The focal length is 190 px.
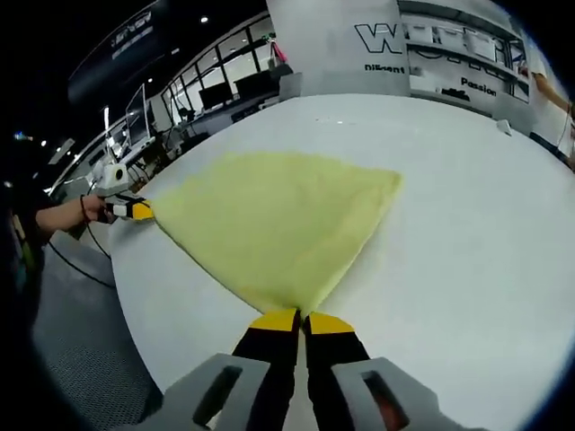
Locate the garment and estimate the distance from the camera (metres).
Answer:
(279,224), 0.189 metres

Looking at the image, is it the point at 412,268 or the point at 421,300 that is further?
the point at 412,268

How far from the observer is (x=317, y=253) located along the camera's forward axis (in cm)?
15.2

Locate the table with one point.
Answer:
(467, 242)

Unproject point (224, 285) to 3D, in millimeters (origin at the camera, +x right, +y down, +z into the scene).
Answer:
(-69, 56, 159)

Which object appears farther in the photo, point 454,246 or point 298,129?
point 298,129

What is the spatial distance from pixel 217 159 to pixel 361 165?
1.072ft

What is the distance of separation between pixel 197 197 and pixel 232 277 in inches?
7.28

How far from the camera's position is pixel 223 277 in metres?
0.164

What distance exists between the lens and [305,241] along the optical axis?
0.537ft

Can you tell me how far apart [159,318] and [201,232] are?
119mm

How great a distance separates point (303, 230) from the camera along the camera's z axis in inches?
6.86

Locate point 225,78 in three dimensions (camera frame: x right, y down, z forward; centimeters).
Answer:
(-165.6, -333.7, 313.3)

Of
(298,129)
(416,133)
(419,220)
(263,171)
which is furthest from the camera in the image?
(298,129)

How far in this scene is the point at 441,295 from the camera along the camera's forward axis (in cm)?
10.7

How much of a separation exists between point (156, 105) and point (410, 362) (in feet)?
19.731

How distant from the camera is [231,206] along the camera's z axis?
0.779ft

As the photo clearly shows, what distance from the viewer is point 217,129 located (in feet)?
6.755

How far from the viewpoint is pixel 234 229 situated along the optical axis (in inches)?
7.99
